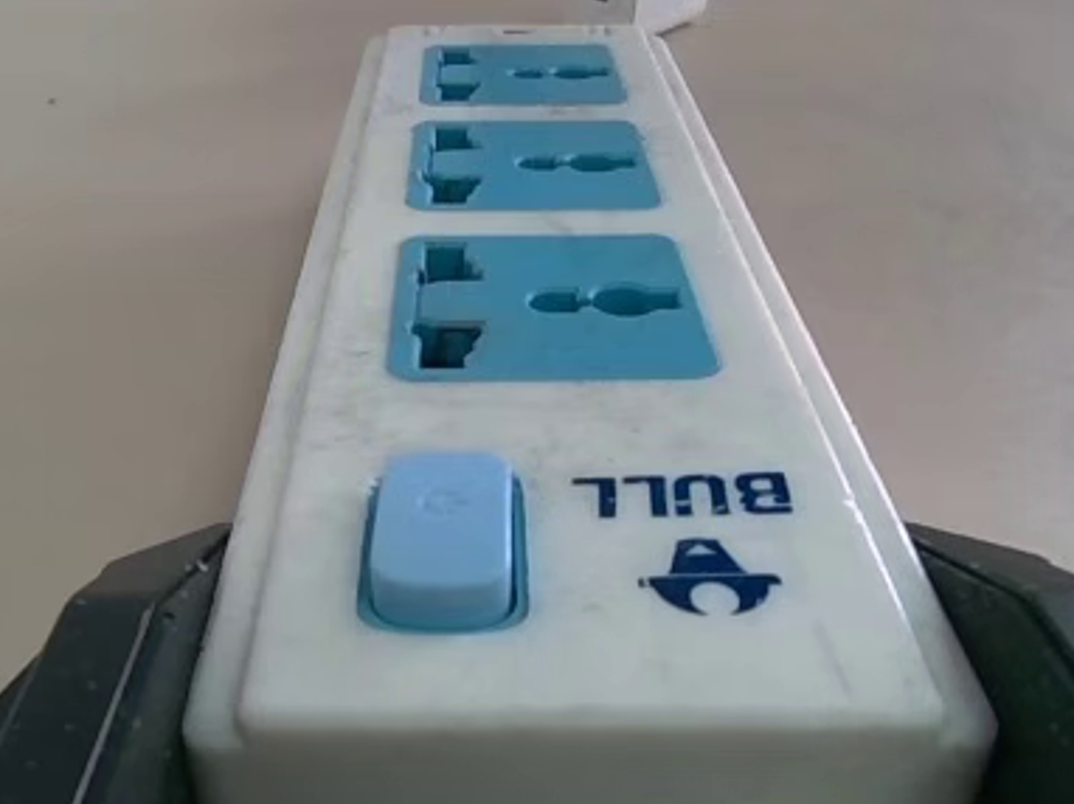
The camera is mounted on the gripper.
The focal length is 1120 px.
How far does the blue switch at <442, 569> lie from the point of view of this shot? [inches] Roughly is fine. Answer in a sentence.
In camera coordinates, the blue switch at <442, 569> has a depth of 3 inches.
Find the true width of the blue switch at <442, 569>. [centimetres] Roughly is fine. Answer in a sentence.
The blue switch at <442, 569> measures 1 centimetre across.
